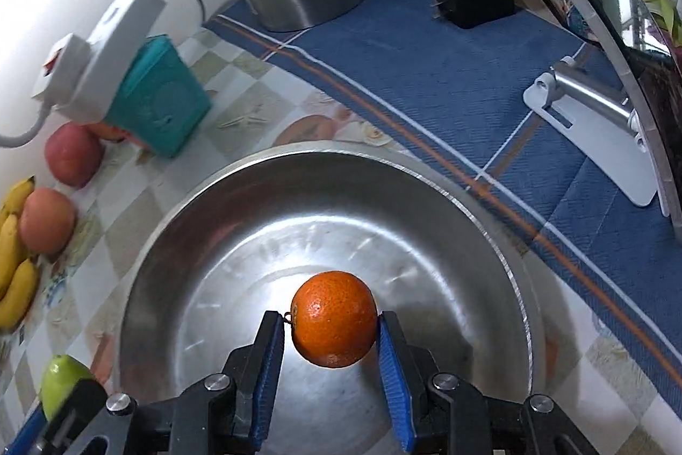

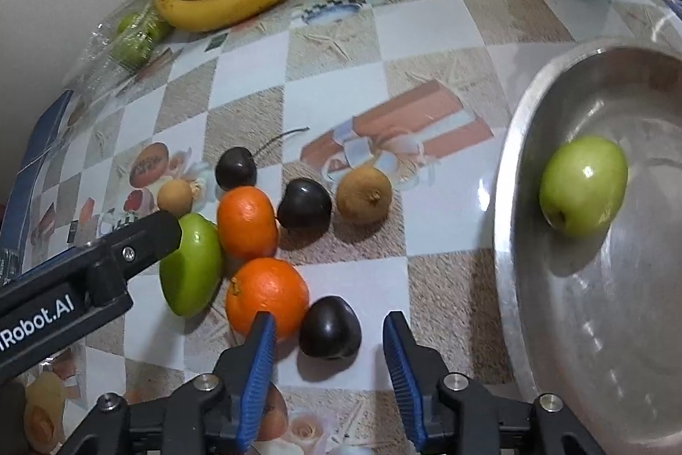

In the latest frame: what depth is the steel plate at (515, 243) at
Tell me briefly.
About 10.7 centimeters from the camera.

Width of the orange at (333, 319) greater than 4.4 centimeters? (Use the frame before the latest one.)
no

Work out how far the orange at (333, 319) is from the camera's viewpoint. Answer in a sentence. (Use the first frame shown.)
It's roughly 11.0 centimeters from the lens.

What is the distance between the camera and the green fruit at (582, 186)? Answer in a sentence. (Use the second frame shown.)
Its depth is about 9.7 centimeters.

